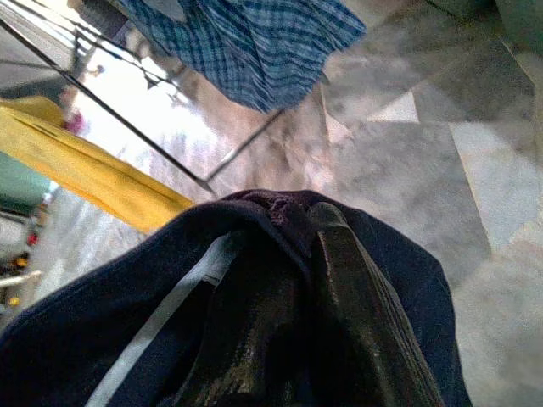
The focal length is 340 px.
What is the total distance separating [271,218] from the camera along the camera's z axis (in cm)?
6.9

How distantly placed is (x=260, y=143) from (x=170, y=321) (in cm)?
111.6

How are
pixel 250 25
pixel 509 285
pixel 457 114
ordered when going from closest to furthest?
pixel 250 25 → pixel 509 285 → pixel 457 114

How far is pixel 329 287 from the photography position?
0.195ft

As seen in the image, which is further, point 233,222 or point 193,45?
point 193,45

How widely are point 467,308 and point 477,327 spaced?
3.7cm

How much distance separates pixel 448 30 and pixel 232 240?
1.055 meters

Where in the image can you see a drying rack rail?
(128, 127)

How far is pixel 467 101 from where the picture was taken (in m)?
0.818

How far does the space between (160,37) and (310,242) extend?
57.7 cm

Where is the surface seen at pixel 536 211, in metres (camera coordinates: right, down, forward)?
(0.515, 0.021, 0.664)

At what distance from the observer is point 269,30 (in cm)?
44.4

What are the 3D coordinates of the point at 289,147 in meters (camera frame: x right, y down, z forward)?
(0.057, -0.166, 1.089)

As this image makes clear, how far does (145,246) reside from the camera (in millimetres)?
79

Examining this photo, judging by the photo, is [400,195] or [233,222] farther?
[400,195]

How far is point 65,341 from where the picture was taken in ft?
0.255

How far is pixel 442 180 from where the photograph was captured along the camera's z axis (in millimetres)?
786

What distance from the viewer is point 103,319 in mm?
80
